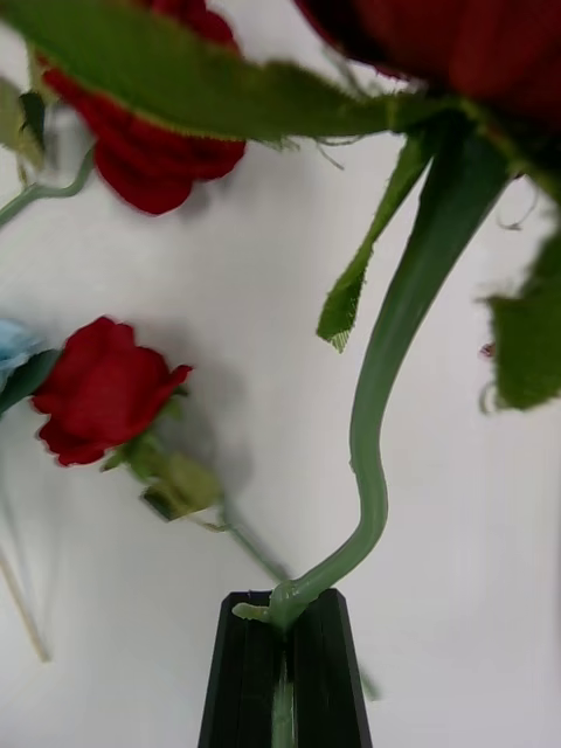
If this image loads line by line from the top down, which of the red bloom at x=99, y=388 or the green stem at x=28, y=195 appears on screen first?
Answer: the green stem
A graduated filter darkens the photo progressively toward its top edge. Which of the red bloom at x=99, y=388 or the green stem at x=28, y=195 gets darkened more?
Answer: the green stem
